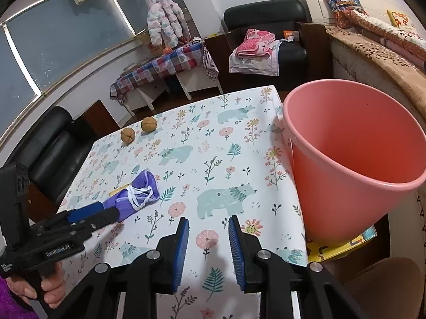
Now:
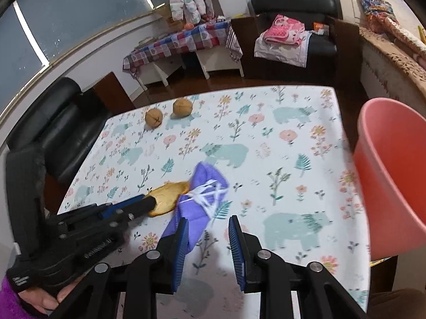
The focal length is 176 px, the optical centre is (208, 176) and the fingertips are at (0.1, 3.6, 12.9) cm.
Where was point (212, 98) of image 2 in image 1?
[172, 114]
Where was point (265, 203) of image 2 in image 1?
[200, 184]
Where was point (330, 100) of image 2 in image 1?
[268, 96]
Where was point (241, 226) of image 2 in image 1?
[180, 203]
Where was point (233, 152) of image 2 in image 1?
[181, 152]
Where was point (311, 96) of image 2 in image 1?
[252, 96]
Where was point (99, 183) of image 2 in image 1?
[87, 191]
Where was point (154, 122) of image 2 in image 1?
[128, 139]
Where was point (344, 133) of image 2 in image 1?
[275, 119]
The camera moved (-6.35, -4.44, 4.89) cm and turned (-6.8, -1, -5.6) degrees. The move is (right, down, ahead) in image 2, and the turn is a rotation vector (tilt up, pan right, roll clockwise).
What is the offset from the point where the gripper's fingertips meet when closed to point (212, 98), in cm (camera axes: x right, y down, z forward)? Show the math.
Same point in image 1: (172, 114)
Lens distortion: too large to triangulate
Depth by eye ≈ 29.5 cm
Right of the camera ≈ 0.8 cm
Down from the camera ≈ -14.0 cm
Offset = (right, down, depth) - fingertips = (0.8, -14.0, 29.5) - (0.1, 3.6, 12.9) = (0.7, -17.6, 16.6) cm
Is that point where the fingertips would close? no
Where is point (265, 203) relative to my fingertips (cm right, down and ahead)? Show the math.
Same point in image 1: (200, 184)
Lens distortion: small
Corrected for the turn = (200, 184) rotated by (6.8, 1, 5.6) degrees = (203, 162)
Parallax in x = 203 - 265 = -62 px
Pixels from centre = 203 - 208 = -5 px
Depth = (focal length * move right - pixels from centre * move ahead) / parallax = (176 * (-6.35) - (-5) * 4.89) / (-62) = (-1117.6 - (-24.45)) / (-62) = -1093.15 / (-62) = 17.6 cm
Right of the camera ≈ 6.0 cm
Down from the camera ≈ 2.8 cm
Offset = (right, down, depth) - fingertips = (6.0, 2.8, 17.6) - (0.1, 3.6, 12.9) = (5.9, -0.8, 4.7) cm
Is that point where the fingertips would close? no
